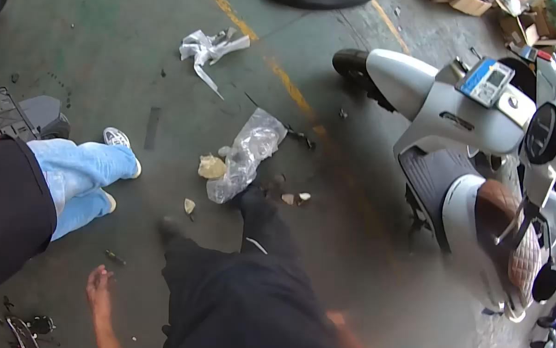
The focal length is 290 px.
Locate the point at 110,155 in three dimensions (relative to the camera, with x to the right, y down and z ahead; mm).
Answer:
(-597, -72, 891)

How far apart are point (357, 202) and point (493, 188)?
779 millimetres

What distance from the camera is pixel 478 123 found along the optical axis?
717mm

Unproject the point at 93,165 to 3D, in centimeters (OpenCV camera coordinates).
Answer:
(-55.7, -3.3, 73.6)

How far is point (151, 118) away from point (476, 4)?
2.31 m

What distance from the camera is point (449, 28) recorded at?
163.1 centimetres

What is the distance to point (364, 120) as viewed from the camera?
1.46 m

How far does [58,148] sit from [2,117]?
32.6 cm

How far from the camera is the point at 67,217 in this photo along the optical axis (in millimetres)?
781

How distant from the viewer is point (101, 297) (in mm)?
475

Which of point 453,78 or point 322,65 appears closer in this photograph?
point 453,78

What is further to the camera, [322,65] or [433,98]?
[322,65]

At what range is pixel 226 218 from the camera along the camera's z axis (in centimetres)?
130.2

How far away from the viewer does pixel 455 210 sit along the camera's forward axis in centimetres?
116.1

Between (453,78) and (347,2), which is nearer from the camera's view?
(453,78)

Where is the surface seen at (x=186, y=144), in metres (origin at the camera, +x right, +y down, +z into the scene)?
(-0.424, -0.142, 1.270)

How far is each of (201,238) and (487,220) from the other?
125.5 centimetres

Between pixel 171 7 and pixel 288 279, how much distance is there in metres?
1.34

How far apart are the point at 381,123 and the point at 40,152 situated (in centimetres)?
147.4

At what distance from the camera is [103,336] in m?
0.41

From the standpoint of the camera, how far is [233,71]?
1303 millimetres
